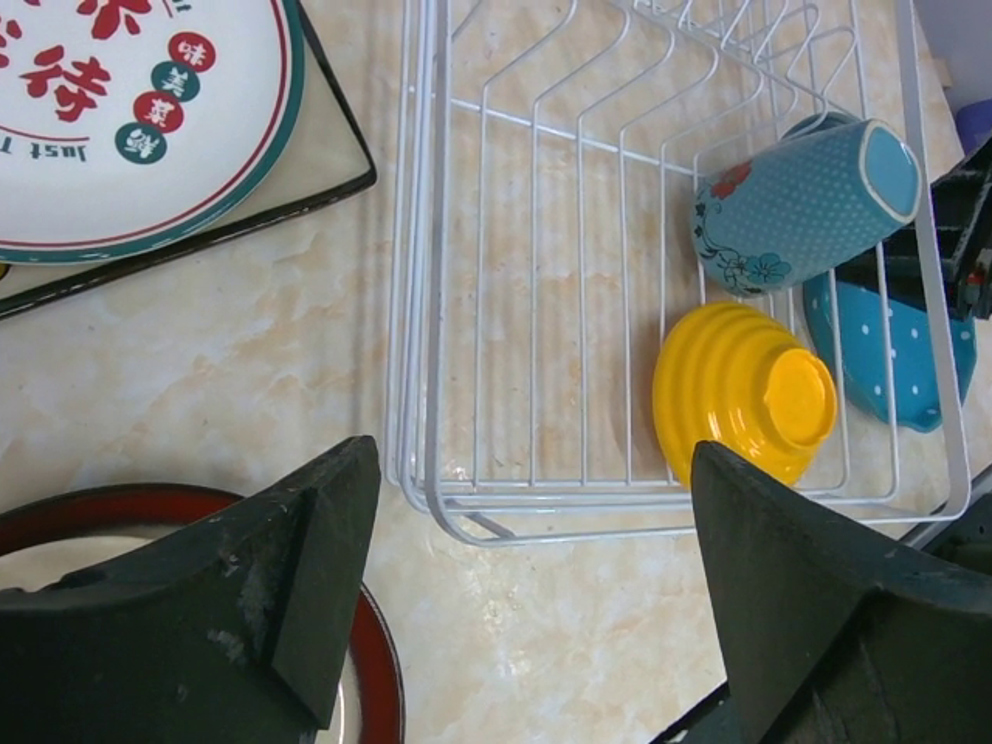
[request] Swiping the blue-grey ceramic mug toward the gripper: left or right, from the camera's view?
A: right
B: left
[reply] B
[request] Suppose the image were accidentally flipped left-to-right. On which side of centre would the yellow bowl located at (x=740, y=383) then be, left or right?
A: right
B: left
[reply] B
